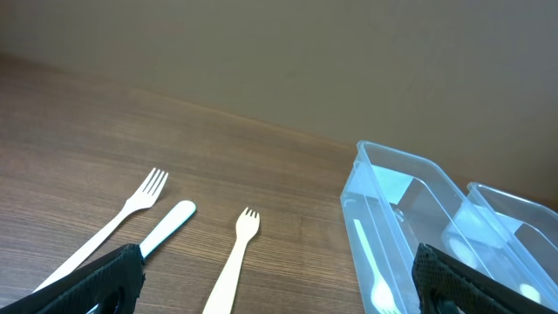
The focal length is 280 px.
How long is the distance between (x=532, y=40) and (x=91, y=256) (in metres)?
0.77

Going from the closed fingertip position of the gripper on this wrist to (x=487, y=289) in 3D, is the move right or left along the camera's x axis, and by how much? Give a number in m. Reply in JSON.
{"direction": "right", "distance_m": 0.048}

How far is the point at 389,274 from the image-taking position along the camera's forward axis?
10.90 inches

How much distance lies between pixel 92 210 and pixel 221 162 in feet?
0.61

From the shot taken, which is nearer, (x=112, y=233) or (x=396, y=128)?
(x=112, y=233)

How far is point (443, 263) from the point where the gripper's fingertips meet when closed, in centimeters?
5.0

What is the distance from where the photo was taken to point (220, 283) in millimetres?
268

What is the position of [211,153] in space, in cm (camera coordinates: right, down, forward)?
(-11.0, -0.8, 45.9)

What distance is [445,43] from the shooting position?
53.7 centimetres

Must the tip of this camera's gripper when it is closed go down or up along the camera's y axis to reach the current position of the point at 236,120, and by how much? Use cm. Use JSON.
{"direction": "up", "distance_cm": 11.1}

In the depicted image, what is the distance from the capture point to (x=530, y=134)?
24.80 inches

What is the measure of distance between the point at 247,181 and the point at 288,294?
7.14 inches

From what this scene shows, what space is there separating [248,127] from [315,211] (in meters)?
0.25

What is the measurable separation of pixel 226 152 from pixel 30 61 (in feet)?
1.46

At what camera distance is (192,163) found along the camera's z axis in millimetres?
420

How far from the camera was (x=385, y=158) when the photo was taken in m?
0.42

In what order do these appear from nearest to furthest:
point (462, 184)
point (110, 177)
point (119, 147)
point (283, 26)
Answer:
point (110, 177), point (119, 147), point (283, 26), point (462, 184)

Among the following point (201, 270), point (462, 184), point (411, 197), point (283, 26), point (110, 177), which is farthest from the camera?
point (462, 184)

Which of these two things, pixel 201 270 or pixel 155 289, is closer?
pixel 155 289

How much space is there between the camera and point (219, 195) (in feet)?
1.24

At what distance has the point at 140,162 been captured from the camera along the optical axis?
0.39 meters

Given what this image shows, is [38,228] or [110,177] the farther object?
[110,177]

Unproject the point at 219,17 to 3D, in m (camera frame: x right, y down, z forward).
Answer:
(-0.111, -0.262, 0.524)

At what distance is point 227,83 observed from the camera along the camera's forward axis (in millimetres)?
586

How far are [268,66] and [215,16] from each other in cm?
13.4

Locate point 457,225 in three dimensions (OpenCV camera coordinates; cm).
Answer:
(24.3, 9.2, 38.3)

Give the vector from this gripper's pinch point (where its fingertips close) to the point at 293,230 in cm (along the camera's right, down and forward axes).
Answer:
(1.9, 5.9, 26.7)
